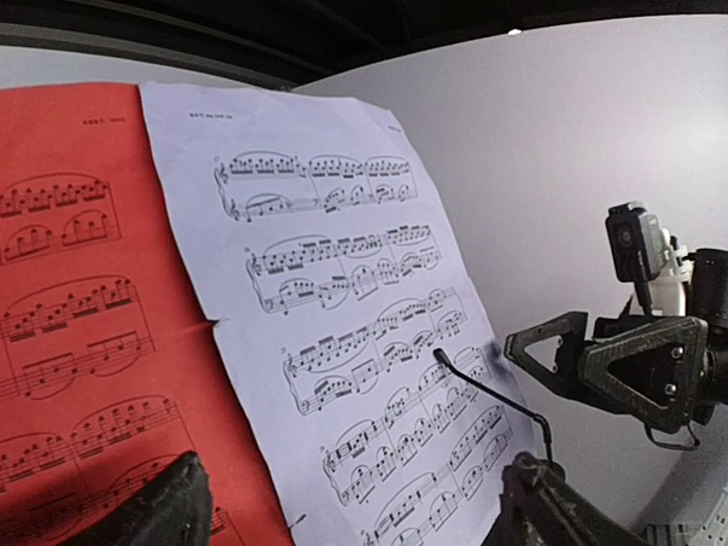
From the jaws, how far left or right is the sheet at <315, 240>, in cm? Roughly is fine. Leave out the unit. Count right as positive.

-2

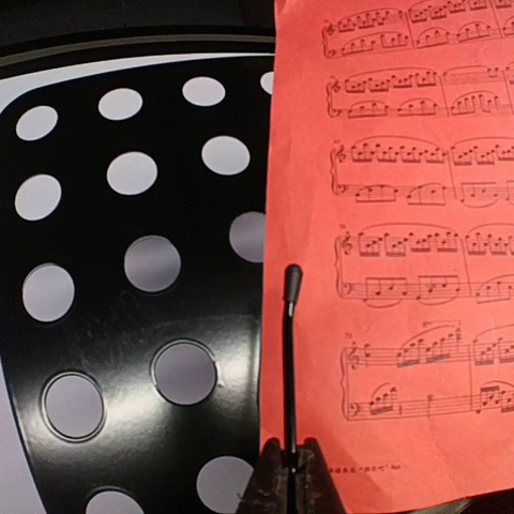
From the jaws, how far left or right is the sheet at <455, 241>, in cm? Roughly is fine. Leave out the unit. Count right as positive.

7

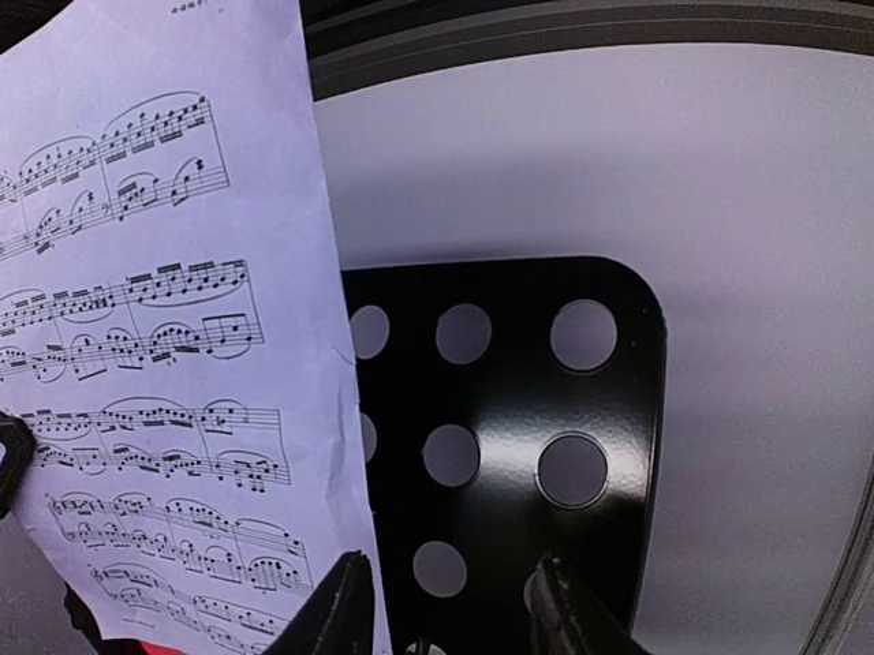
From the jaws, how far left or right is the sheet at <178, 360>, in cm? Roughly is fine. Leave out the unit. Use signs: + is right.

-9

